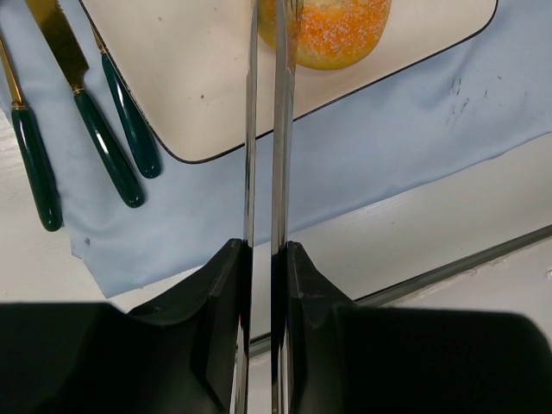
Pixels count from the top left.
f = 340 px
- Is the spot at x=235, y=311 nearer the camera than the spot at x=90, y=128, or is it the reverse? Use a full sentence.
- The spot at x=235, y=311 and the spot at x=90, y=128 differ in depth, and the closer of them is the spot at x=235, y=311.
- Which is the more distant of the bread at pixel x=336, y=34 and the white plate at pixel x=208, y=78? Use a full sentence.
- Of the bread at pixel x=336, y=34 and the white plate at pixel x=208, y=78, the one sitting further away is the white plate.
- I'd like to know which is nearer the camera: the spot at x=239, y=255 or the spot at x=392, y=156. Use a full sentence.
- Between the spot at x=239, y=255 and the spot at x=392, y=156, the one that comes first in depth is the spot at x=239, y=255.
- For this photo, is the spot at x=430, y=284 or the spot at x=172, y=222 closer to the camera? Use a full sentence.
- Looking at the spot at x=430, y=284 and the spot at x=172, y=222, the camera sits closer to the spot at x=172, y=222.
